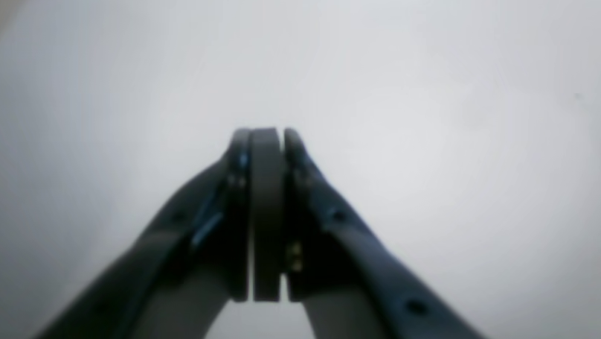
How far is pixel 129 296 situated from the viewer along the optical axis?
6.1cm

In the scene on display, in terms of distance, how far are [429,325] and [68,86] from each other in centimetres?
24.2

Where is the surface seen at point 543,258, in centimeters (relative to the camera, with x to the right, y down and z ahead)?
(11.7, 4.3, 20.7)

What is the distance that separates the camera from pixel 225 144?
0.223 m

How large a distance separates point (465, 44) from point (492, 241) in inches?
4.35

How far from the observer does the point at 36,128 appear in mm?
222

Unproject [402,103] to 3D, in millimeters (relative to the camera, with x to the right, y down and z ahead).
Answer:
(55, -36, 230)

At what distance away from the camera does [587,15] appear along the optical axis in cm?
24.5

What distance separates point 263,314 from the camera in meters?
0.201

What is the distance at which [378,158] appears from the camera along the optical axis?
0.221m

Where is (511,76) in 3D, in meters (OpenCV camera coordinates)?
(0.115, -0.051, 0.234)

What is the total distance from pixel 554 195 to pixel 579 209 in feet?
0.043

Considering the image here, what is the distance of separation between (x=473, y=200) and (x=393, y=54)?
92 millimetres

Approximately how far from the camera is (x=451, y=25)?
0.242 meters

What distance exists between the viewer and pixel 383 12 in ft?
0.802

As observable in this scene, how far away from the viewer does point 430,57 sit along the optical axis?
0.778 ft

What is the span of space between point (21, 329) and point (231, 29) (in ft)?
0.662

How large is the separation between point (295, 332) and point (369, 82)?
5.51 inches
